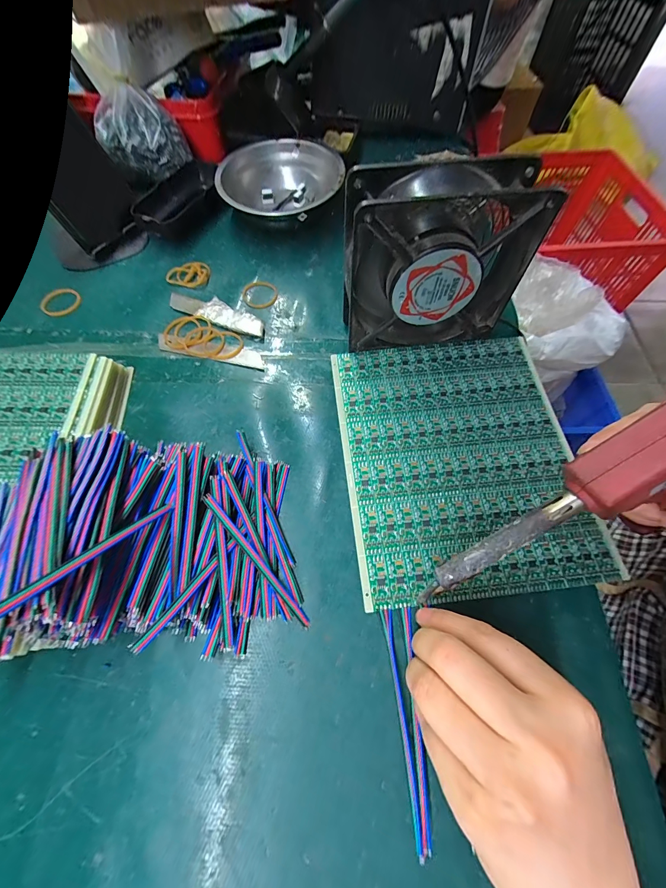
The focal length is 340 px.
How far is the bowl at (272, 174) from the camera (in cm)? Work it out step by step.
Opposite edges: (214, 184), (345, 170)
Actual span ≈ 14.2 cm
Apparent span = √((345 - 214)² + (184 - 170)²) = 132 px
Depth = focal length × actual span / apparent span = 340 × 14.2 / 132 = 36.6 cm
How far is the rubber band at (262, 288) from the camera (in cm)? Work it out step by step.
Opposite edges: (241, 295), (278, 295)
Actual span ≈ 3.5 cm
Apparent span = 278 - 241 = 37 px
Depth = focal length × actual span / apparent span = 340 × 3.5 / 37 = 32.2 cm
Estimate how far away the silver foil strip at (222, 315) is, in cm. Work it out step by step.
Opposite edges: (171, 294), (264, 331)
Actual span ≈ 9.0 cm
Apparent span = √((264 - 171)² + (331 - 294)²) = 100 px
Depth = focal length × actual span / apparent span = 340 × 9.0 / 100 = 30.6 cm
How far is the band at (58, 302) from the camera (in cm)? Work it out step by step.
Opposite edges: (40, 302), (81, 302)
Actual span ≈ 3.8 cm
Apparent span = 81 - 40 = 41 px
Depth = focal length × actual span / apparent span = 340 × 3.8 / 41 = 31.5 cm
